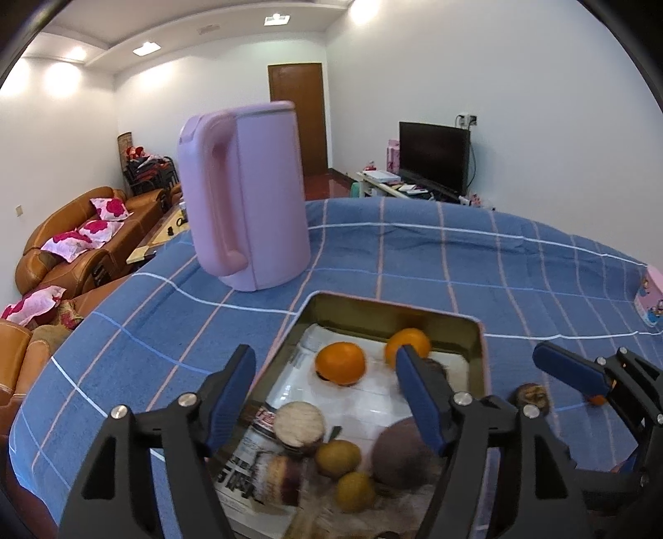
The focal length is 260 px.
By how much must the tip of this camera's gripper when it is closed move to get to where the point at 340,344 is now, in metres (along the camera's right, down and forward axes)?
(0.013, 0.012, 0.059)

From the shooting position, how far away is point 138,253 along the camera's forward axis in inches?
46.29

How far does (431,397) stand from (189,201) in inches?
8.33

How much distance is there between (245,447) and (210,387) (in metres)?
0.10

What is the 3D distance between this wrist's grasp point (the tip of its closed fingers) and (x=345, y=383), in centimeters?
6.8

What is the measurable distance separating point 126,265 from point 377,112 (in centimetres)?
284.6

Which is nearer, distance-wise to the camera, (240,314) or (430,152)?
(240,314)

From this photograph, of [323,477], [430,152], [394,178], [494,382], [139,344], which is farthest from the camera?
[394,178]

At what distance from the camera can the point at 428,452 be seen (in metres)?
0.10

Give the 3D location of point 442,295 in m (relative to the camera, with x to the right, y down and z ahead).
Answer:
(0.137, 0.014, 0.271)

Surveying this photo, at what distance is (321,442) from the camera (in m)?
0.14

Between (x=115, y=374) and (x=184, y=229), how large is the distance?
4.673 ft

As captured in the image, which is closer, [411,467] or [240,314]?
[411,467]

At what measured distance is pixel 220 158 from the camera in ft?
0.67

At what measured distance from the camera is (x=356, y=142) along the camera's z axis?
2.91 m

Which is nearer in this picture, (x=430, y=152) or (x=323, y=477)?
(x=323, y=477)

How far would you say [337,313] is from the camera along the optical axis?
226 millimetres

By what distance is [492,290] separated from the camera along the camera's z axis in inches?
10.66

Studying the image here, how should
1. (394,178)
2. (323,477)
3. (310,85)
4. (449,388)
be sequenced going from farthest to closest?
(310,85)
(394,178)
(323,477)
(449,388)

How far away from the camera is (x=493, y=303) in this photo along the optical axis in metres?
0.25

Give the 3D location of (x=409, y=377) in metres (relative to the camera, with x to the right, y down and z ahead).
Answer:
(0.035, 0.039, 0.096)

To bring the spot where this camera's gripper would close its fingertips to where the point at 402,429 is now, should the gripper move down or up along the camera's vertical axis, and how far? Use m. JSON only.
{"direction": "down", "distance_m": 0.046}

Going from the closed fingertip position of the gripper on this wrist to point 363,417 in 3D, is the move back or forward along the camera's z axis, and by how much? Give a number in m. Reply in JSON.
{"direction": "forward", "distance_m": 0.035}

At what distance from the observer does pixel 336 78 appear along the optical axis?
2.87 m

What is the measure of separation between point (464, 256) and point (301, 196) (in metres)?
0.23

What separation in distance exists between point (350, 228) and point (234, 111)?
231 millimetres

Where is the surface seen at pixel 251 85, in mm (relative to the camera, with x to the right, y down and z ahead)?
(-1115, -3045, 2897)
